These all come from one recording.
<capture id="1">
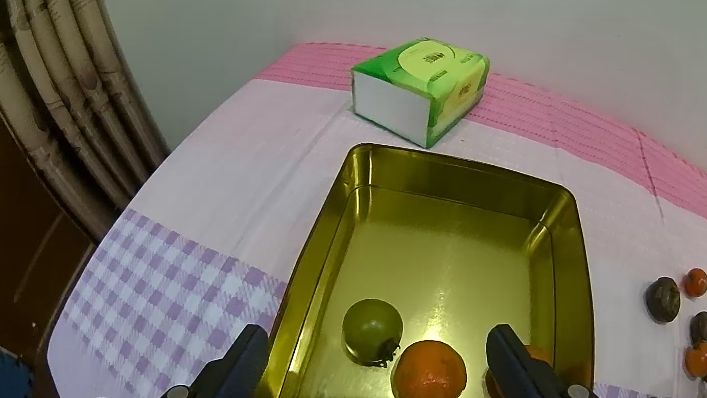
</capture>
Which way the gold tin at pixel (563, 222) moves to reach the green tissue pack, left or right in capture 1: left.
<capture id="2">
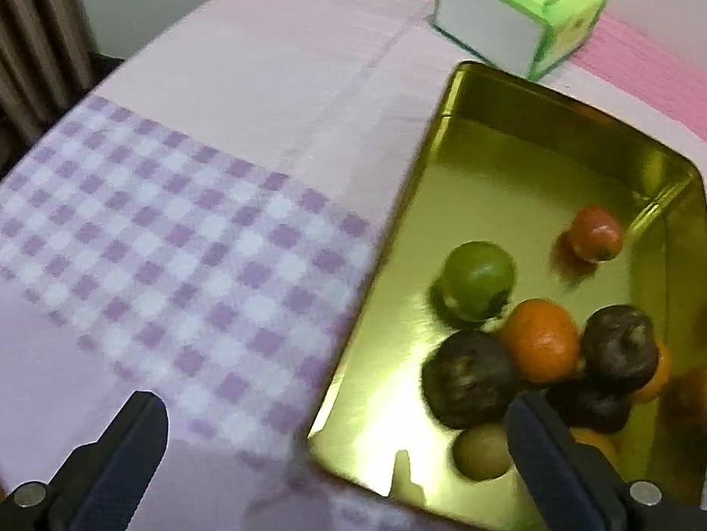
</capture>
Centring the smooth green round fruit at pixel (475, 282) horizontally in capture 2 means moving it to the left.
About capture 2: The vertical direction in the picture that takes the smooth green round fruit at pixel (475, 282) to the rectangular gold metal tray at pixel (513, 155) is up.
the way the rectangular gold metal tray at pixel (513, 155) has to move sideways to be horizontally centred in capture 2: left.
